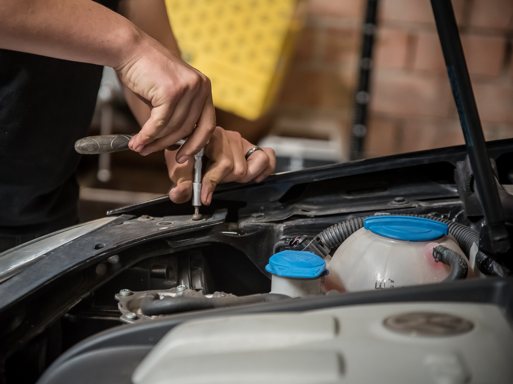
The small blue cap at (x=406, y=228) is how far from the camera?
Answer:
The small blue cap at (x=406, y=228) sits about 68.5 cm away.
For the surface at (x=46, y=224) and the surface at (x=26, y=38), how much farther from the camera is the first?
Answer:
by 28.9 cm
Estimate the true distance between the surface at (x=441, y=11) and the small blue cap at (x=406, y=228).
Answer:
Best guess: 20.1 cm.
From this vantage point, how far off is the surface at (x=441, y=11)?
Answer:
63.7 cm.
